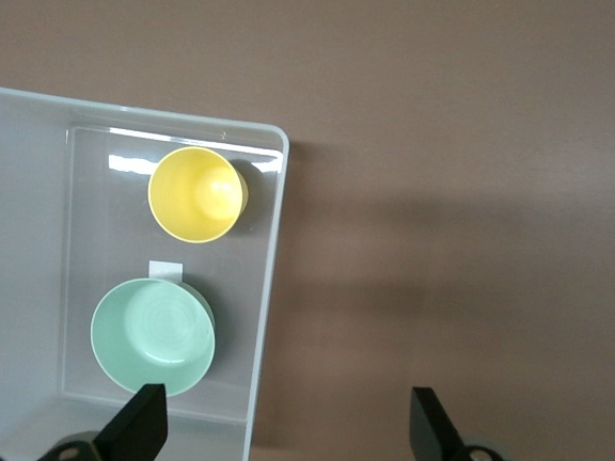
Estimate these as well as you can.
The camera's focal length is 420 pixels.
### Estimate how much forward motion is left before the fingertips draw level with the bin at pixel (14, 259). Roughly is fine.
approx. 21 centimetres

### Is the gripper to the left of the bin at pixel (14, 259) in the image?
no

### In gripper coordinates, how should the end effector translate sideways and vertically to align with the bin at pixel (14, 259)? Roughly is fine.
left: 26 centimetres and up: 4 centimetres

